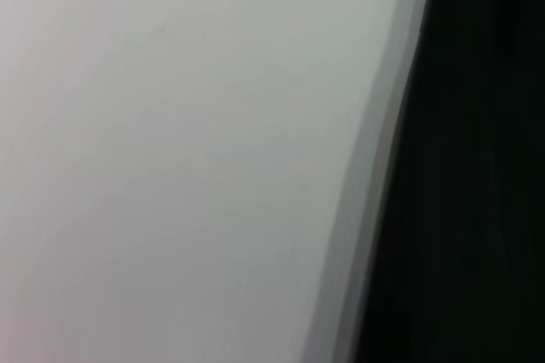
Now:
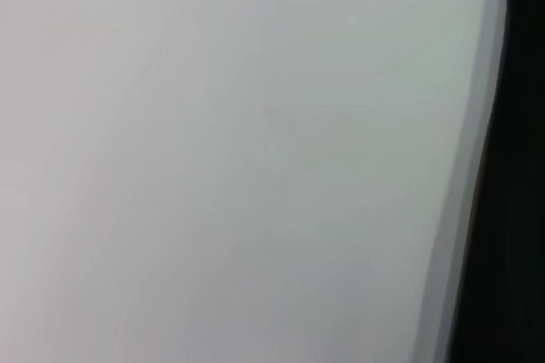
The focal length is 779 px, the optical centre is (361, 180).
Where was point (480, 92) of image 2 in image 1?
[400, 39]
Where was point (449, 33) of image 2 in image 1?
out of view
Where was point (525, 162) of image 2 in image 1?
[442, 114]
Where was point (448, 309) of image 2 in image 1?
[352, 260]
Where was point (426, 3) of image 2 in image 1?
out of view
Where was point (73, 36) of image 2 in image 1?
out of view
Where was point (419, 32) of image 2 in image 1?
out of view
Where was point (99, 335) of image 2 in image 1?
out of view
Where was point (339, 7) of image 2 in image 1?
out of view
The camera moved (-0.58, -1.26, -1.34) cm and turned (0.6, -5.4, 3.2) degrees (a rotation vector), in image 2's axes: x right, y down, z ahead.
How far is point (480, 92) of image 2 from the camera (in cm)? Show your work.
Match in image 1: (400, 39)
Lens distortion: small
With the camera's turn undone = (400, 39) rotated by (-0.6, 5.4, -3.2) degrees = (466, 42)
Disparity in y = 42 - 92 = -50 px
Pixels from centre = 42 - 180 = -138 px
Depth = (focal length * move down - pixels from centre * move ahead) / disparity = (779 * (-1.26) - (-138) * (-1.34)) / (-50) = (-981.54 - 184.92) / (-50) = -1166.46 / (-50) = 23.3 cm
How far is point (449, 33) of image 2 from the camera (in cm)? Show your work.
Match in image 1: out of view, so can't triangulate
Depth: about 22.5 cm
